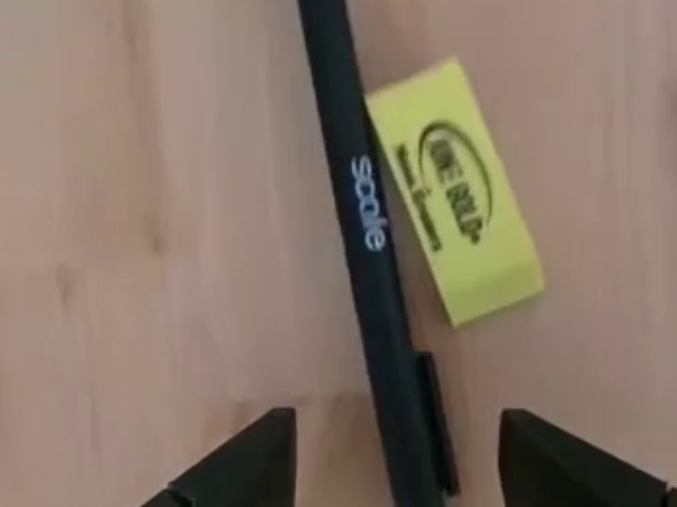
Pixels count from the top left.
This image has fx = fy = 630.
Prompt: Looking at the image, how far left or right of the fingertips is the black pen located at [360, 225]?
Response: 0.007 m left.

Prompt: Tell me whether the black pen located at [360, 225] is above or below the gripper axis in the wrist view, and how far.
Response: 0.032 m up.

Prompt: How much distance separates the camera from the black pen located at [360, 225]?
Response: ~0.118 m.

